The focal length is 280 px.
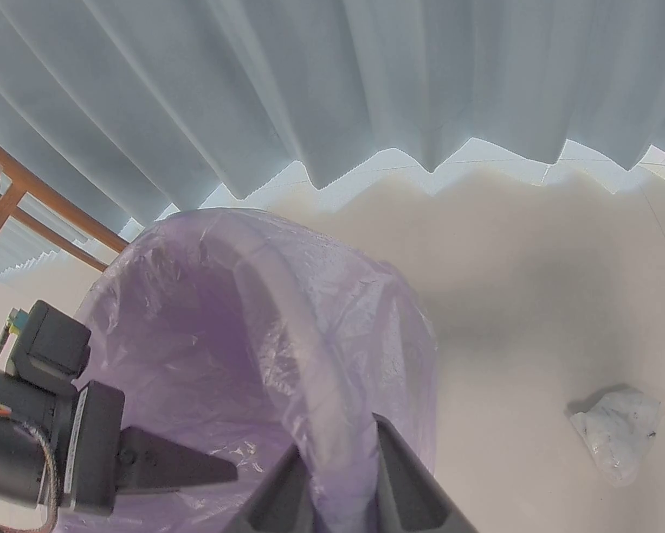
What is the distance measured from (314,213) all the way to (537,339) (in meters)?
0.458

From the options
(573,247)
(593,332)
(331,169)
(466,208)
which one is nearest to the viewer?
(593,332)

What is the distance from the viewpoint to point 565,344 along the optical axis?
30.0 cm

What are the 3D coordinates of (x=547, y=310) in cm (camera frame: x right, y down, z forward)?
(30.6, 5.9, 33.2)

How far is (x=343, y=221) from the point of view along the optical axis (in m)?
0.537

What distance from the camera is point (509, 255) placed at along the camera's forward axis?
0.393 metres

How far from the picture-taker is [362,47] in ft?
1.250

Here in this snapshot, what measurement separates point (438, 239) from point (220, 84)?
18.50 inches

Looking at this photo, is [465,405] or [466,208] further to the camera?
[466,208]

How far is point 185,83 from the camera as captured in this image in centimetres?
40.2

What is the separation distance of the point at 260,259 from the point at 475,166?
1.831 feet

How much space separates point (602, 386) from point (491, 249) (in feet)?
0.859

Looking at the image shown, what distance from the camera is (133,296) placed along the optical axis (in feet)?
0.466

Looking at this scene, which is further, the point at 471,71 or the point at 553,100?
the point at 471,71

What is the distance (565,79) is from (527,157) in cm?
17.1

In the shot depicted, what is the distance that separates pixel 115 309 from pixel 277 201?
20.40 inches

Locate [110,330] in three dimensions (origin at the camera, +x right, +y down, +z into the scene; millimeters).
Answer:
(-139, 38, 147)

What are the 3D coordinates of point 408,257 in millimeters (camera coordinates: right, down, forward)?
(126, -15, 452)

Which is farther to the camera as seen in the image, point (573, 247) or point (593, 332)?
point (573, 247)

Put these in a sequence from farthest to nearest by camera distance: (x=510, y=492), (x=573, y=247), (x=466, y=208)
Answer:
(x=466, y=208) > (x=573, y=247) > (x=510, y=492)

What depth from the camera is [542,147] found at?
1.297ft

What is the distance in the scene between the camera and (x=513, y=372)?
0.311 m

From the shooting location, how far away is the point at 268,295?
7.2 centimetres
